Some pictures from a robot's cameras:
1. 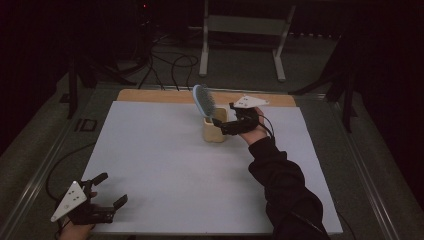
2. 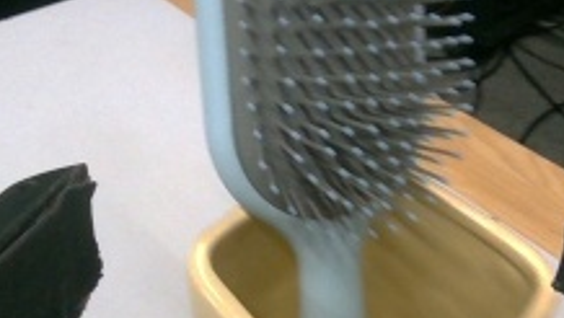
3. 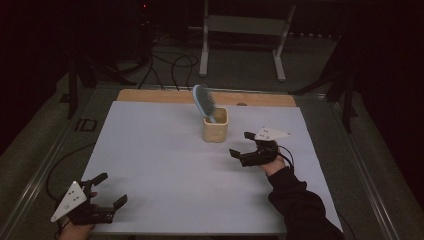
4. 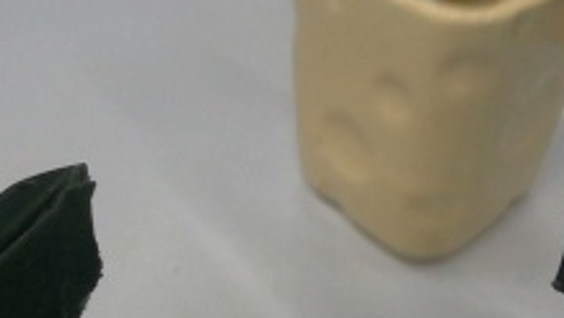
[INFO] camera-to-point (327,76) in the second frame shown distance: 153 mm.
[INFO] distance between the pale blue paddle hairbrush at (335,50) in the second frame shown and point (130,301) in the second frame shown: 178 mm.
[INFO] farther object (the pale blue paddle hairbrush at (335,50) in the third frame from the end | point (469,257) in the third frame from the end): Point (469,257) in the third frame from the end.
